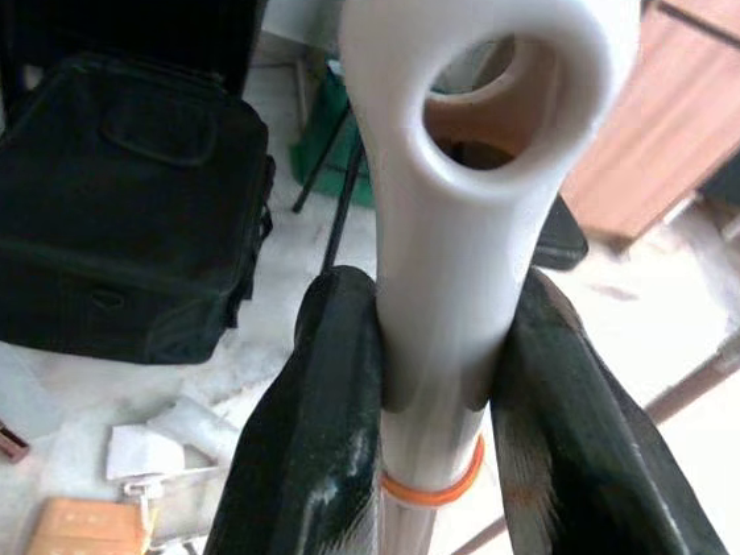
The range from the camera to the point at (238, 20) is 0.995 m.
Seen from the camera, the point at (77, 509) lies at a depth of 0.696 m.
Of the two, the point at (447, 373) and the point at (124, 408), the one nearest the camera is the point at (447, 373).
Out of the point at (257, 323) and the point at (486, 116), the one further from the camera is the point at (257, 323).
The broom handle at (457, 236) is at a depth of 0.063 m.
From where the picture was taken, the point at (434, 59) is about 0.063 m away.
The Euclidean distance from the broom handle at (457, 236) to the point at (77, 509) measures 0.803 m.
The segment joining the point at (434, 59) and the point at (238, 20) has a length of 1.067 m.
